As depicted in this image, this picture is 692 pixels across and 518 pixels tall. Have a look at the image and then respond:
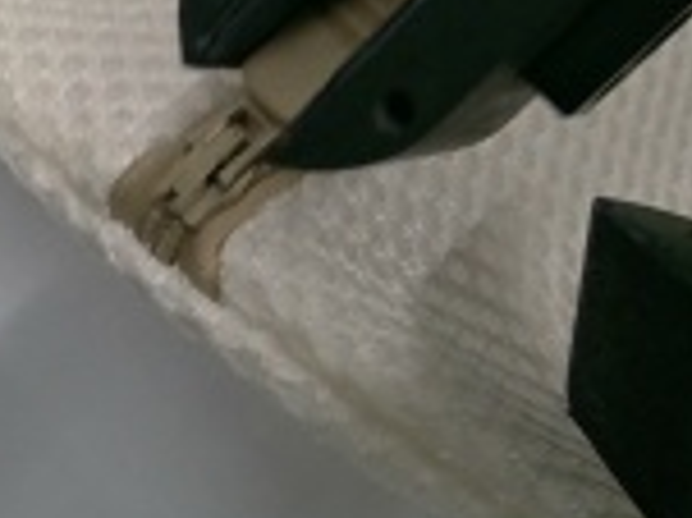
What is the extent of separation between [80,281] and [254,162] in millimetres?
50

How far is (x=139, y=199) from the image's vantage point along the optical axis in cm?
9.8

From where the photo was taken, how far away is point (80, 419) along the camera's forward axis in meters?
0.13

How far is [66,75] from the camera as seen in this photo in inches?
4.34

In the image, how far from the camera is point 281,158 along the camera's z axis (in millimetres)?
85

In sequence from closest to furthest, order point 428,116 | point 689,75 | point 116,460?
1. point 428,116
2. point 116,460
3. point 689,75

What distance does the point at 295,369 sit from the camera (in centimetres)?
10.6

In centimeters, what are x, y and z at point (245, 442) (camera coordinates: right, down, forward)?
(-1.4, 2.5, 13.5)

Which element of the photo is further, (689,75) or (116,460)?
(689,75)

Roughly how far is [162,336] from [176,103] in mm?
40

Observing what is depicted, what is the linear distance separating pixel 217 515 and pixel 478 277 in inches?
1.77

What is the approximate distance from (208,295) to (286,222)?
1.1 centimetres

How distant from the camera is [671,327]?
0.09 metres

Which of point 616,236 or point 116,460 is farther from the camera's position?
point 116,460

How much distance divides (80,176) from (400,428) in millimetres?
42

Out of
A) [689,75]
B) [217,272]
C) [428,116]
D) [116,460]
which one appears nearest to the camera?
[428,116]

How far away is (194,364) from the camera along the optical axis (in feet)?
0.45

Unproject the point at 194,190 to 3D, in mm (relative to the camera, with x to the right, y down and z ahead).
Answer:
(-15, -7, 96)

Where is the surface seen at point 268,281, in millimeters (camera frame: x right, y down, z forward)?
(-8, 2, 102)

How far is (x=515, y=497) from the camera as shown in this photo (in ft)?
0.31

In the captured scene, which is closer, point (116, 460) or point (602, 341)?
point (602, 341)

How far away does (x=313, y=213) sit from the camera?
0.357 ft
